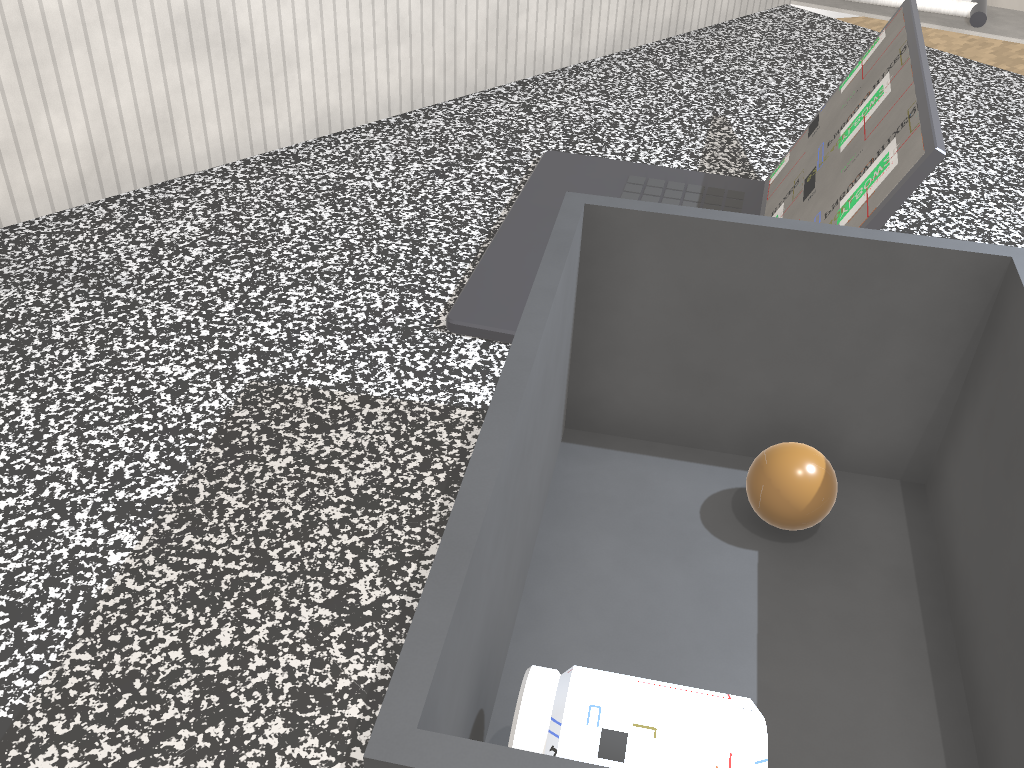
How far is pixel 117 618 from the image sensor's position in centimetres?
54.1

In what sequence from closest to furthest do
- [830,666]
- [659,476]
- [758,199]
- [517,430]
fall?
[517,430] < [830,666] < [659,476] < [758,199]

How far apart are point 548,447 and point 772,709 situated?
185mm

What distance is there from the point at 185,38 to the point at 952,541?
0.754 m

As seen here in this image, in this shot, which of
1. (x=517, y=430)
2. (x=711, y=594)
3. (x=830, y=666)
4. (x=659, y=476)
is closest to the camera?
(x=517, y=430)

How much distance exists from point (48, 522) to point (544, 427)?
0.991 feet

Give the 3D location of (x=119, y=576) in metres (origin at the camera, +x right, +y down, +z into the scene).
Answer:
(-0.220, 0.108, 0.565)

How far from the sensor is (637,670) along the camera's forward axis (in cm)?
52.3

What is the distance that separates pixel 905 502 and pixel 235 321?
1.626ft

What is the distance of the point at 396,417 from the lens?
687 millimetres

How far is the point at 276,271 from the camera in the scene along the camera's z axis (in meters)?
0.835

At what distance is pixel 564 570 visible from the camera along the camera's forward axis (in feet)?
1.893

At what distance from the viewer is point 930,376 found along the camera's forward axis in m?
0.601

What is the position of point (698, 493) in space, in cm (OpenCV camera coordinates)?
(11.7, 6.9, 63.3)

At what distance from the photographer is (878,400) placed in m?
0.618

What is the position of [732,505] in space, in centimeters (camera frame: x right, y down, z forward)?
(13.7, 7.5, 62.6)

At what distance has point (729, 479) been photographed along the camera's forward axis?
64.5cm

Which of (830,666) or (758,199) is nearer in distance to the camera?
(830,666)

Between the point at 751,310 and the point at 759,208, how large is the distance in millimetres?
366

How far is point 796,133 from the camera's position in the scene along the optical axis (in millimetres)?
1111

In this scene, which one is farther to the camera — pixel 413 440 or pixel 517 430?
pixel 413 440

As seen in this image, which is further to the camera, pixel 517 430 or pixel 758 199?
pixel 758 199

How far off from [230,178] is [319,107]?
0.132 m
